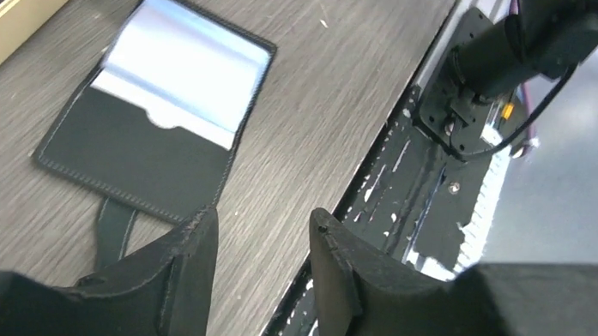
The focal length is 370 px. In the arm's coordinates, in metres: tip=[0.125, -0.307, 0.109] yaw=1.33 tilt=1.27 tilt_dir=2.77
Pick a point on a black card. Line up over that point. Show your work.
Black card: pixel (141, 139)
Going straight down, the gripper lands at: (202, 250)
Error right in the picture ≈ -0.045 m
Error up in the picture ≈ 0.062 m
Picture right, in the arm's axes = (cos(yaw), sin(yaw)) = (cos(1.33), sin(1.33)) = (0.238, 0.971)
Picture up, in the arm's axes = (-sin(yaw), cos(yaw)) = (-0.971, 0.238)
Move = error right · picture right + error up · picture up = -0.045 · (0.238, 0.971) + 0.062 · (-0.971, 0.238) = (-0.071, -0.029) m
New position = tip + move = (0.125, -0.307) + (-0.071, -0.029) = (0.054, -0.336) m
Length of the move = √((-0.071)² + (-0.029)²) = 0.077 m
Lined up to begin with (within 0.02 m)? 0.077 ≥ 0.02, so no
